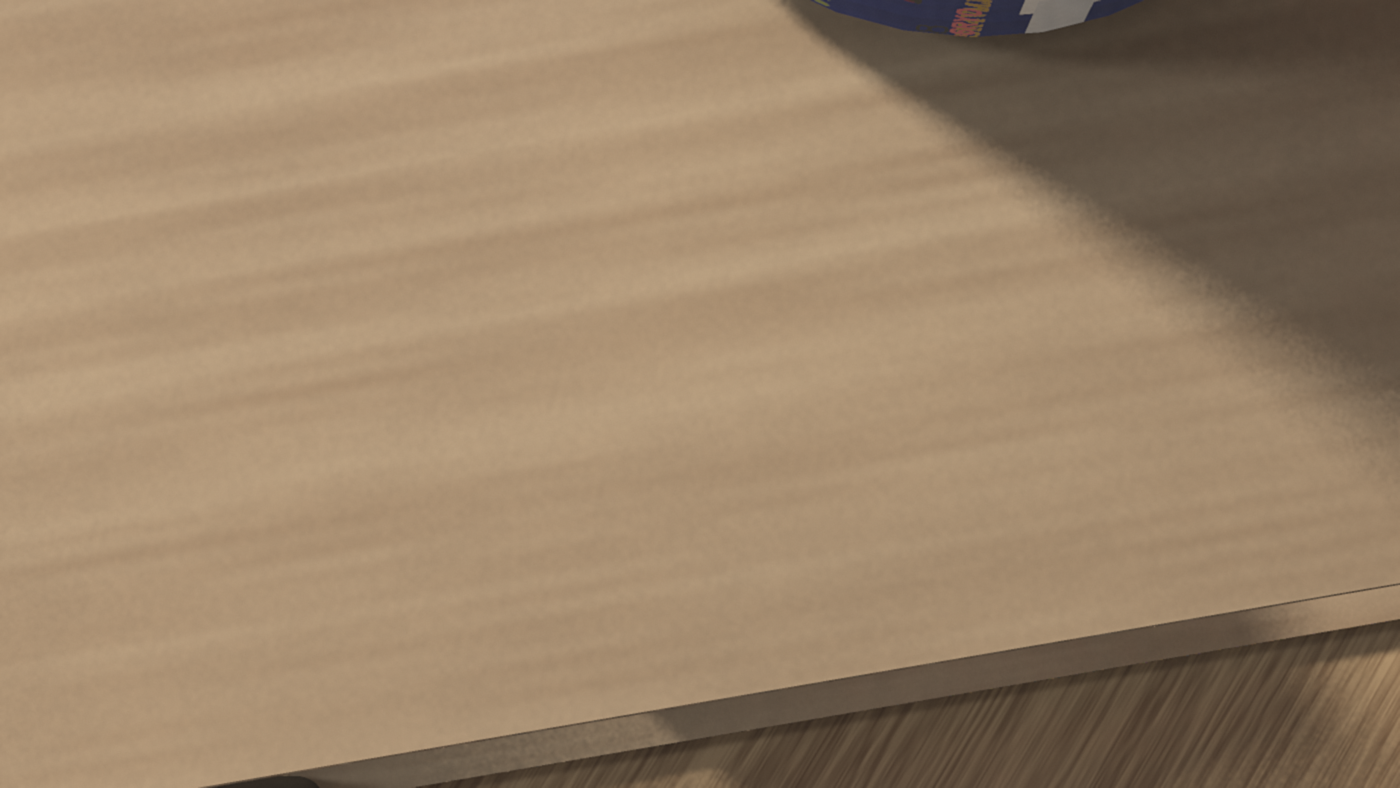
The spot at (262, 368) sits 7.8 in from the camera.
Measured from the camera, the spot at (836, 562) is 7.7 in away.
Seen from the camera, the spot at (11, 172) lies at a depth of 8.0 in.
